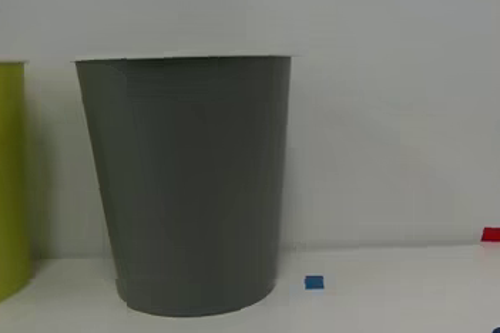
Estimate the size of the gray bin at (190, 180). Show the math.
Physical size ≈ 22.4 cm
Edge pixels: (183, 59), (183, 315)
Size in the image = 315 − 59 = 256 px
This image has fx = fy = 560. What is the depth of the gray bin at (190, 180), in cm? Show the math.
Depth = focal length × physical size / size in the image = 560 × 22.4 / 256 = 49.0 cm
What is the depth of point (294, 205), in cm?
68.0
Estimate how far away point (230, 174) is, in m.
0.475
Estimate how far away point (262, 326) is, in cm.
48.2
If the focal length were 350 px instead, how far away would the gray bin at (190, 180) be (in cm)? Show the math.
Depth = focal length × physical size / size in the image = 350 × 22.4 / 256 = 30.6 cm
